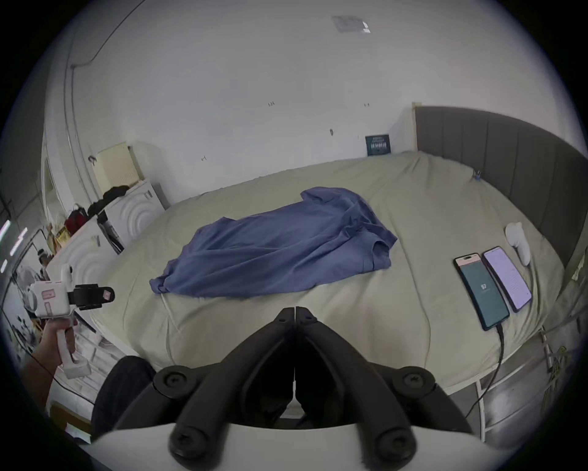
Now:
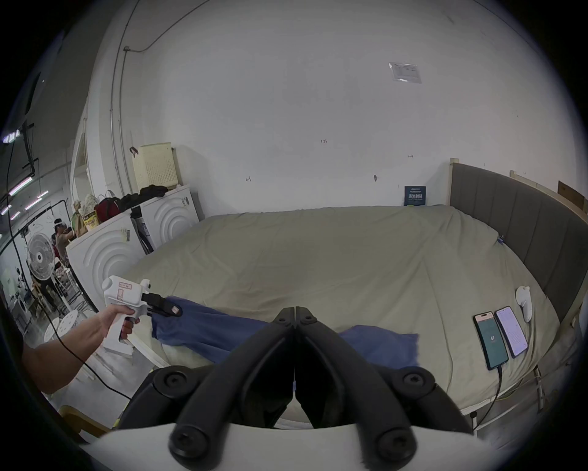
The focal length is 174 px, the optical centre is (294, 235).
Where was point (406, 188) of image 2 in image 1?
[367, 138]
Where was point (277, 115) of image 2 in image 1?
[221, 89]
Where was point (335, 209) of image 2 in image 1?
[293, 170]
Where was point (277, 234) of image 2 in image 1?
[230, 204]
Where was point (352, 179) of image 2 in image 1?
[307, 137]
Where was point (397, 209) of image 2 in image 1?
[358, 160]
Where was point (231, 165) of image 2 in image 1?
[185, 148]
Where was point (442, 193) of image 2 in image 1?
[408, 138]
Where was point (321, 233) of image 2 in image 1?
[273, 194]
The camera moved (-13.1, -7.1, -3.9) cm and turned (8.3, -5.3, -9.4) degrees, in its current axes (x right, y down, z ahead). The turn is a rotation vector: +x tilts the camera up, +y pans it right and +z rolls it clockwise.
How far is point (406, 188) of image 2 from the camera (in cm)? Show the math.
In image 1: (367, 138)
Lens distortion: too large to triangulate
Depth by eye ≈ 106.3 cm
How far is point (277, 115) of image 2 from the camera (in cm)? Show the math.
In image 1: (221, 89)
Lens distortion: too large to triangulate
Depth by eye ≈ 107.7 cm
